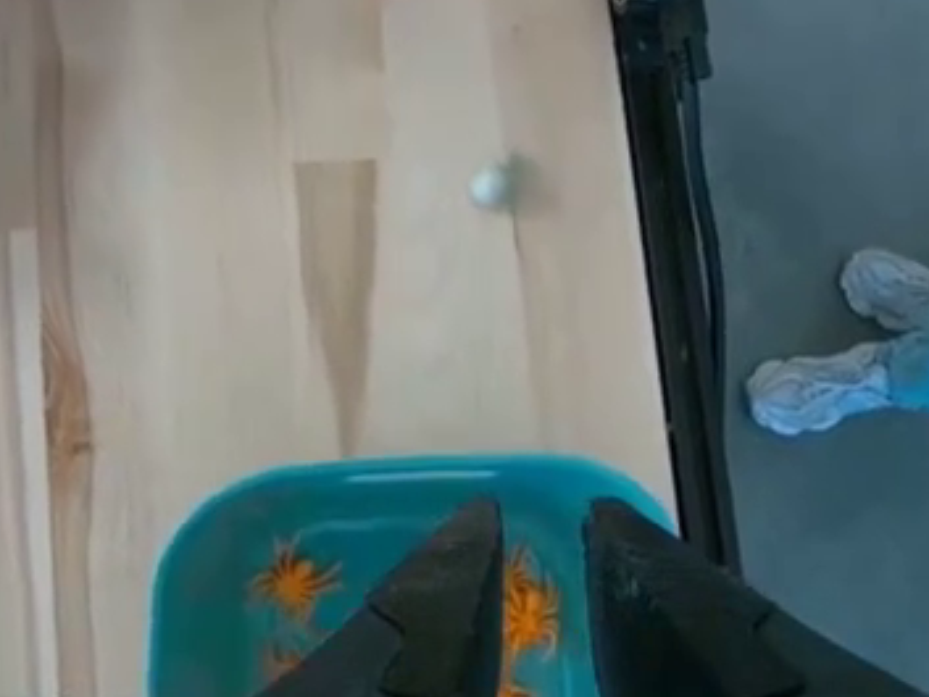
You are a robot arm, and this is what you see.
Question: Does the teal tray at 211,600 need moving right or left to be centred horizontally in the frame?
Answer: right

Question: Would going 10 centimeters forward take the gripper's fingertips beyond the pale round trinket at 490,182?
Answer: No

Question: which way does the teal tray at 211,600 move in the image to get to the pale round trinket at 490,182, up or down?
Answer: up

Question: In terms of the image's left and right, which way does the pale round trinket at 490,182 go to reach the teal tray at 211,600?
Answer: left

